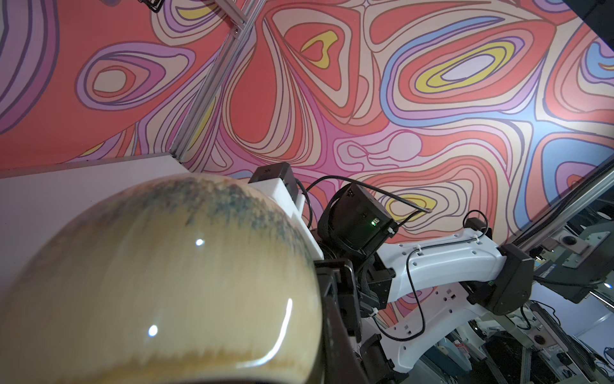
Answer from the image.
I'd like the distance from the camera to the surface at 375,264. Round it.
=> 29 cm
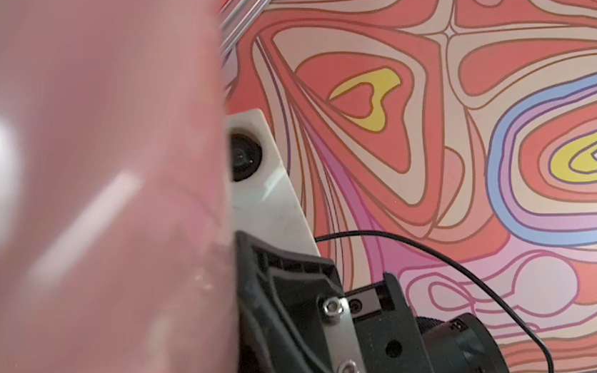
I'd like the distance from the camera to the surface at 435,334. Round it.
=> 24 cm
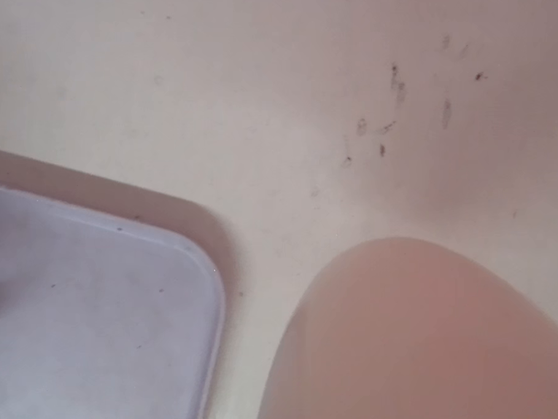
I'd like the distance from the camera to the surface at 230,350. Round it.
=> 21 cm
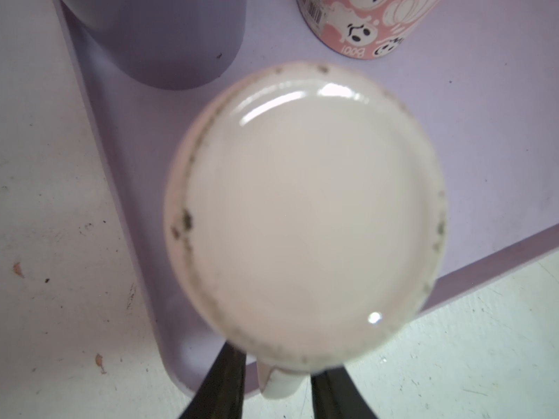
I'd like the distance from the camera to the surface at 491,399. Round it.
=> 17 cm
